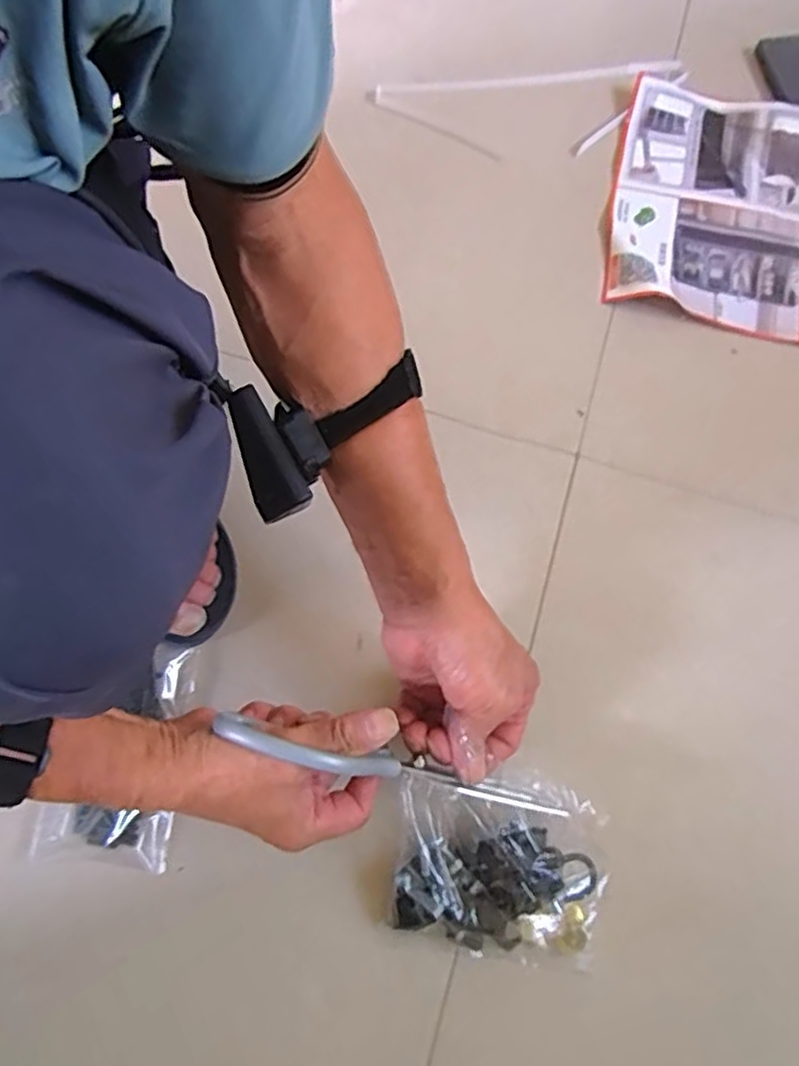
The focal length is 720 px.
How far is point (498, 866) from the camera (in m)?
0.41
